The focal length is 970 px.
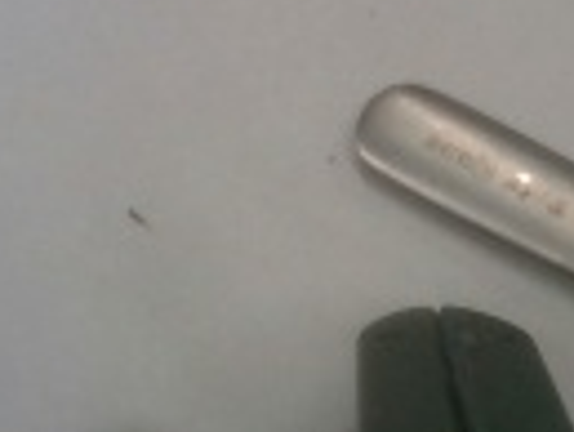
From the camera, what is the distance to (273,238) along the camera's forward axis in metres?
0.12

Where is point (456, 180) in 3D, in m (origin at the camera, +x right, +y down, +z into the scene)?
(0.020, -0.004, 0.115)

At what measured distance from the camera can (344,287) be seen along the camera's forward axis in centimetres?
11.5

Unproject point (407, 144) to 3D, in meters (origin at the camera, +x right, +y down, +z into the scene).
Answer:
(0.015, -0.008, 0.117)

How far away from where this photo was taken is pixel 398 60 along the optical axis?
0.404 ft

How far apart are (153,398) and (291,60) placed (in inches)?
1.80

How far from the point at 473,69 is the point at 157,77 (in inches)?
1.58

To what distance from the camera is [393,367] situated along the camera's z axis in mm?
86

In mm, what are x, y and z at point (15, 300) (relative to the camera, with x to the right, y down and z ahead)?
(-33, 11, 122)

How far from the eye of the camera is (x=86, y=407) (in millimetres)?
116

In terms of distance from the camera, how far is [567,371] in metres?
0.11

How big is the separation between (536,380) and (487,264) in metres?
0.03

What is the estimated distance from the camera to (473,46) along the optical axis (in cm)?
12.2

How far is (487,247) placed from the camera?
0.11 m

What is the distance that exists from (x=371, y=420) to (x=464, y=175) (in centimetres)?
4.4

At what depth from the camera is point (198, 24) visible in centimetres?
12.9
